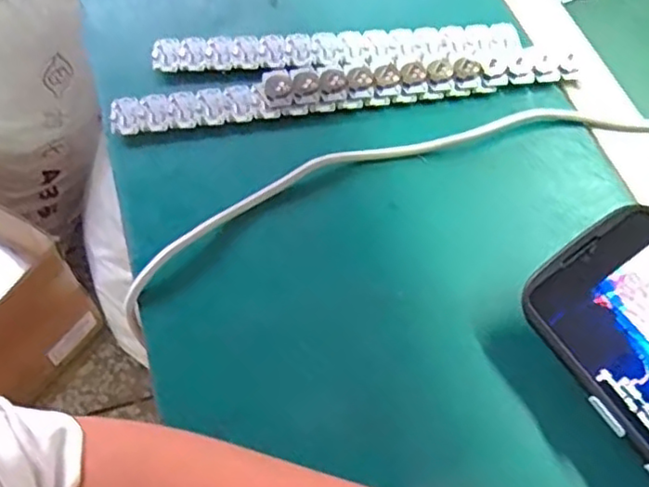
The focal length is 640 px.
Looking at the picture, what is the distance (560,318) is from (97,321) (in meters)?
0.895

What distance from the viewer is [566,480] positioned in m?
0.313

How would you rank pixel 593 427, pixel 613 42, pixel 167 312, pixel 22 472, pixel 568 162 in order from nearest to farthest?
1. pixel 22 472
2. pixel 593 427
3. pixel 167 312
4. pixel 568 162
5. pixel 613 42

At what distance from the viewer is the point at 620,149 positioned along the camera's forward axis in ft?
1.361

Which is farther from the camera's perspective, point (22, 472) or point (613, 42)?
point (613, 42)

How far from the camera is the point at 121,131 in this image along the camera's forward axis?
412 millimetres

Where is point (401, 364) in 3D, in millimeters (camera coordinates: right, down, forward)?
(42, 66, 351)

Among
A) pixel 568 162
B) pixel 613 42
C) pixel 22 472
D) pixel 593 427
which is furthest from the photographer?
pixel 613 42

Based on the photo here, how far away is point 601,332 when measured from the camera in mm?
316

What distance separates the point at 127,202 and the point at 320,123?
132mm

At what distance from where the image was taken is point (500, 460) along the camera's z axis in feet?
1.047

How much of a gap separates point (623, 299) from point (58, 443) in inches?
10.43

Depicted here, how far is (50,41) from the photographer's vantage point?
838 millimetres

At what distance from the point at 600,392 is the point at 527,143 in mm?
168

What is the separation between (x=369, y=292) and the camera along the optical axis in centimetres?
37.1

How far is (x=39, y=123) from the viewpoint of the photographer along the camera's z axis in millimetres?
948

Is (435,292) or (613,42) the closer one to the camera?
(435,292)

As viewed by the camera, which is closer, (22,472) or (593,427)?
(22,472)

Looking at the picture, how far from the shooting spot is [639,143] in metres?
0.419

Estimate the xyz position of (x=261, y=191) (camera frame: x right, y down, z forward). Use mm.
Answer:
(-38, -31, 390)

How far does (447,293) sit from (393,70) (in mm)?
161

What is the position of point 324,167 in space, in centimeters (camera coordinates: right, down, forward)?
(0.0, -4.7, 40.1)

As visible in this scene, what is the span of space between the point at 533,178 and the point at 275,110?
0.556 feet
